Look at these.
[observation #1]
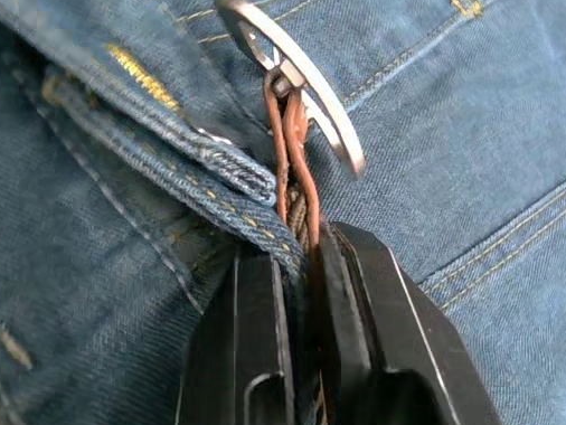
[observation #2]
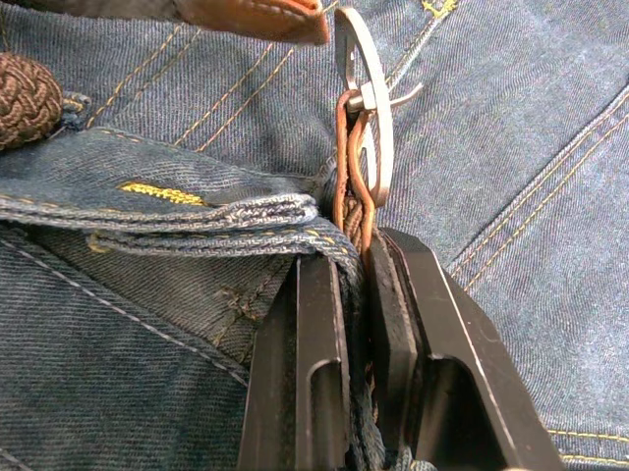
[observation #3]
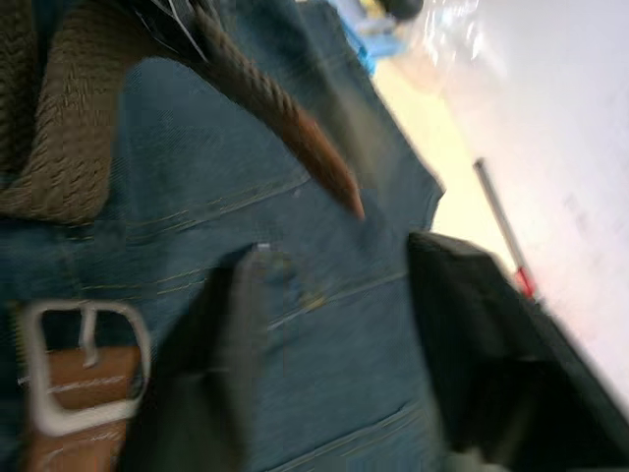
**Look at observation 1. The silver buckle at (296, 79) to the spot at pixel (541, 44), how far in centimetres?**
12 centimetres

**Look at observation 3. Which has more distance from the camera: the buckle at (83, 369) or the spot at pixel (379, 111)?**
the spot at pixel (379, 111)

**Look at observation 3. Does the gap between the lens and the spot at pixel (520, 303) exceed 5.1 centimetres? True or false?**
true

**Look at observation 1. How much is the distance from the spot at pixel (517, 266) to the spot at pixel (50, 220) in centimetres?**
12 centimetres

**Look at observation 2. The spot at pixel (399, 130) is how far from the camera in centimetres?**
13 centimetres

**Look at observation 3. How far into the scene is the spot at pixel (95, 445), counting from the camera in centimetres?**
13 centimetres

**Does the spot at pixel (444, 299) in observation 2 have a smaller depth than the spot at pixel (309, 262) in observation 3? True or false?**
true

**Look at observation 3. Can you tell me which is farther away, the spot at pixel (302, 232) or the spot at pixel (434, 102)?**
the spot at pixel (434, 102)

